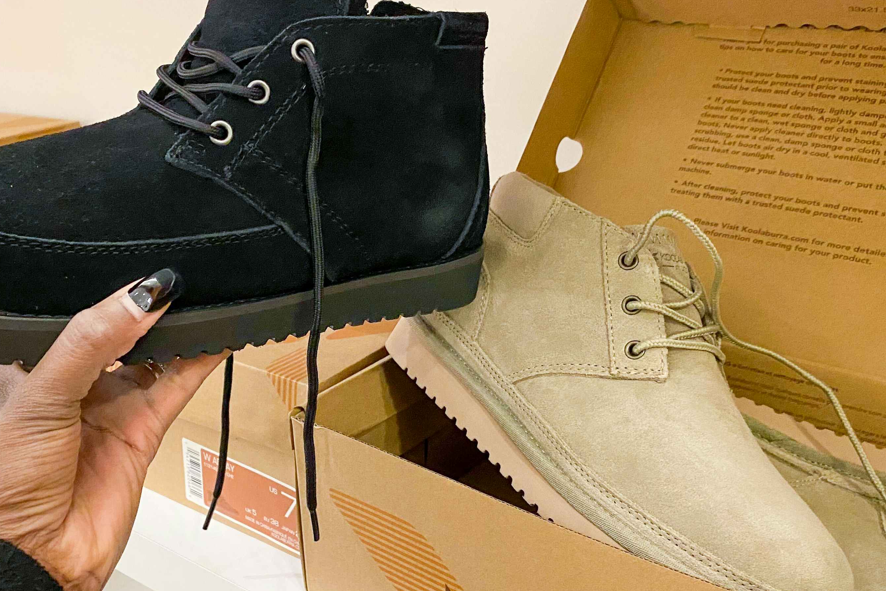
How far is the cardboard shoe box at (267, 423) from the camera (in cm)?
60.4
